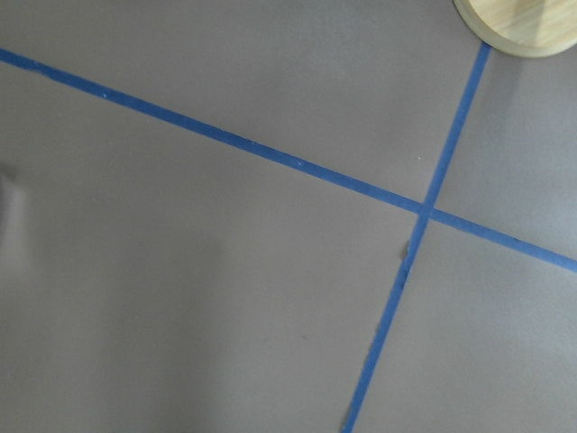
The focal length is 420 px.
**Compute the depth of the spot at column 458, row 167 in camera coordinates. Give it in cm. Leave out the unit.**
36.8

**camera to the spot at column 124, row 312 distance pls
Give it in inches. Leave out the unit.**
13.6

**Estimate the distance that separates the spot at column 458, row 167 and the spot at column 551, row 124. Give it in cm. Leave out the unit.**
9.6

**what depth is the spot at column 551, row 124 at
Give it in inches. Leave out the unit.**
14.8

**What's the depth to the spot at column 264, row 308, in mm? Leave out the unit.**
355

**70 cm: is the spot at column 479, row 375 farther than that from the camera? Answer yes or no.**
No

